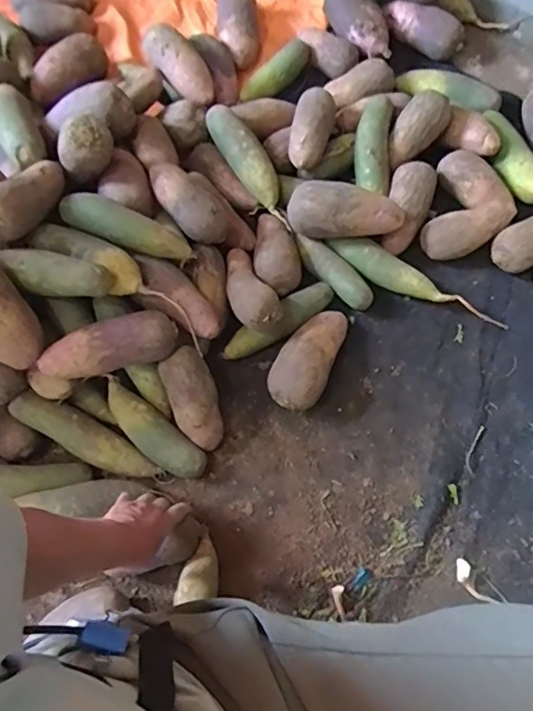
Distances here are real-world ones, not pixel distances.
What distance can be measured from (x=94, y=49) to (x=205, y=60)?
0.190 m

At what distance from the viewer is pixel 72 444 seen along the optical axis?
2.424 feet

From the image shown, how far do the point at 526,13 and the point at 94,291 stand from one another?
0.885 metres

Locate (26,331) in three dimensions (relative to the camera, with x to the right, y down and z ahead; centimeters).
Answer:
(-29.2, -2.9, 66.1)

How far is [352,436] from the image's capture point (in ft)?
2.611

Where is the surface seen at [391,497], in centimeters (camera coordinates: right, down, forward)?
(17.6, 19.9, 76.3)

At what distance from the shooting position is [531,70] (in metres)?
0.984

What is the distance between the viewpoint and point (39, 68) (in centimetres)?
89.1

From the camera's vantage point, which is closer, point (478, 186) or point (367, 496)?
point (367, 496)

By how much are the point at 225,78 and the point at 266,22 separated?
200mm

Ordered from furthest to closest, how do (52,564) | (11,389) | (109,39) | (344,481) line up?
(109,39) > (344,481) > (11,389) > (52,564)

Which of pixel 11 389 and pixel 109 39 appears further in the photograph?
pixel 109 39

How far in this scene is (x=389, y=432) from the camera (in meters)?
0.794

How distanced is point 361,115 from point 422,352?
1.301 feet

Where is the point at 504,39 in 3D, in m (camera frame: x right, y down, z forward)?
(0.432, -0.574, 0.986)

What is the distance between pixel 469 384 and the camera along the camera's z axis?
809 mm

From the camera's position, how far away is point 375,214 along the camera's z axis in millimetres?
801

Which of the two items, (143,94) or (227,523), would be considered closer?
(227,523)

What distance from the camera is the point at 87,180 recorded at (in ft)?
2.581

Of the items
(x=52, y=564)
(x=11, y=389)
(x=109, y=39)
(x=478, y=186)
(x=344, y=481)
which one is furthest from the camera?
(x=109, y=39)

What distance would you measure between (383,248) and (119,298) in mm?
415

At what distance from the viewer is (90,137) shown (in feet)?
2.381

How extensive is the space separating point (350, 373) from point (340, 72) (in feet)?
1.791
